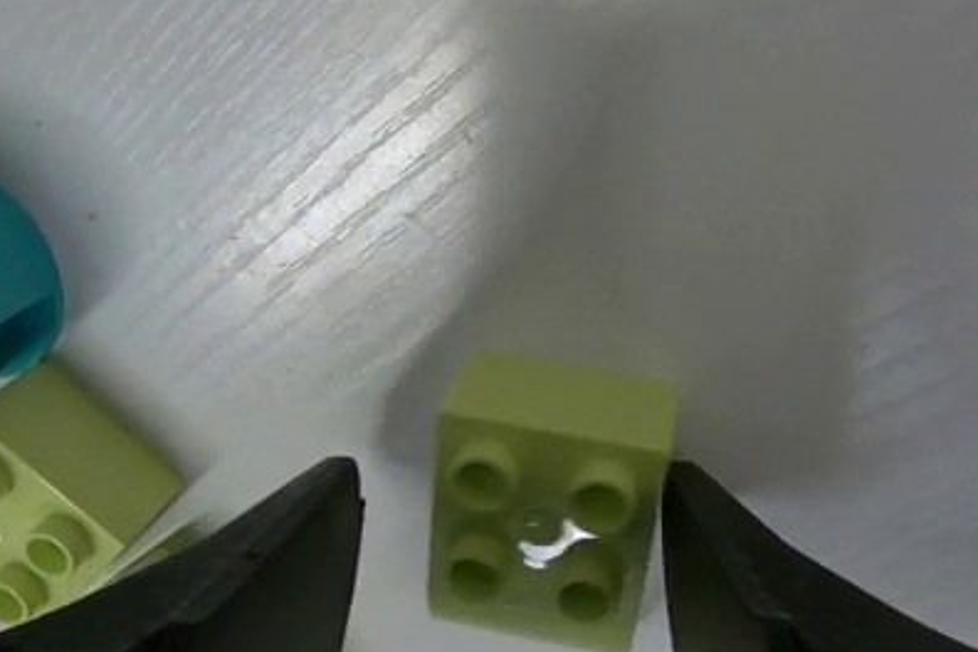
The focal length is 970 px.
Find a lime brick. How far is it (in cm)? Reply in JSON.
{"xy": [554, 453], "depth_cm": 12.6}
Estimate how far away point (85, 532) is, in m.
0.152
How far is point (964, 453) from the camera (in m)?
0.138
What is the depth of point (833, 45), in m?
0.118
